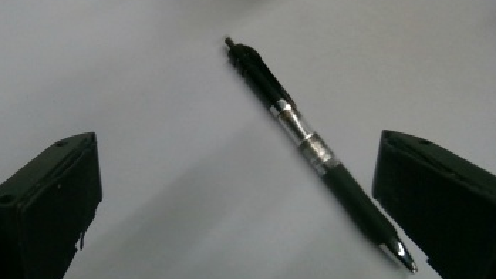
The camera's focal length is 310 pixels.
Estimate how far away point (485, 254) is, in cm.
6.1
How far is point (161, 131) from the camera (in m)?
0.16
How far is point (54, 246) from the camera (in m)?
0.07
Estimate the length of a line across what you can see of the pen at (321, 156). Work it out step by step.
Physical span ≈ 14.5 cm
Edge pixels: (227, 37), (408, 268)
Apparent span = √((408 − 227)² + (268 − 37)²) = 293 px
